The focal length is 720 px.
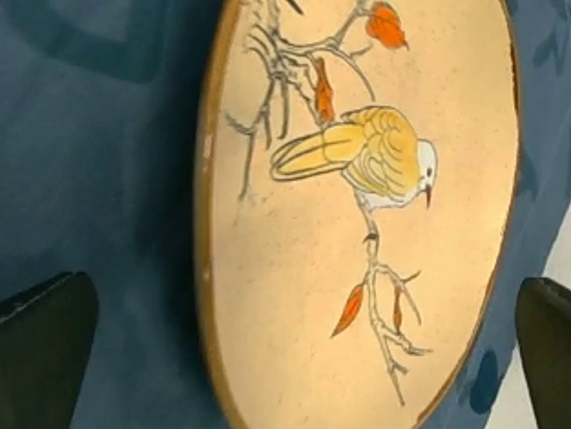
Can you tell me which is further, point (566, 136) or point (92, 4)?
point (566, 136)

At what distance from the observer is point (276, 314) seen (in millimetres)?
218

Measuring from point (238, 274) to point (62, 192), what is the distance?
55mm

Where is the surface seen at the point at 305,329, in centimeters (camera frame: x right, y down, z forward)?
(0.7, 3.7, 23.2)

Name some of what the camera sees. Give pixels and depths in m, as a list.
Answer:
- plate [358, 170]: 0.245 m

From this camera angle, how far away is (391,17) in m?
0.25

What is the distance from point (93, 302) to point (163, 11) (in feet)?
0.24

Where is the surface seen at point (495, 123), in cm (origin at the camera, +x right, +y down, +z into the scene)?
(9.2, -4.0, 30.6)

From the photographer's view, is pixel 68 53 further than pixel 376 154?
No

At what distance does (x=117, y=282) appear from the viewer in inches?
7.02

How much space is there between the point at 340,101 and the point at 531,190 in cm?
21.7

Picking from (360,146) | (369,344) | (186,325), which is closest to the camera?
(186,325)

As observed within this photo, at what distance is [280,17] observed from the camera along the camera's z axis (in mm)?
197

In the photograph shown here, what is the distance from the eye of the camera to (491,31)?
28.7 centimetres

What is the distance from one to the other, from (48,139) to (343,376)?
0.14 m

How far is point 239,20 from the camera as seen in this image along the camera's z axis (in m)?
0.18

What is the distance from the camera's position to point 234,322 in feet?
0.63

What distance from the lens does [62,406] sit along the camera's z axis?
13.6 cm
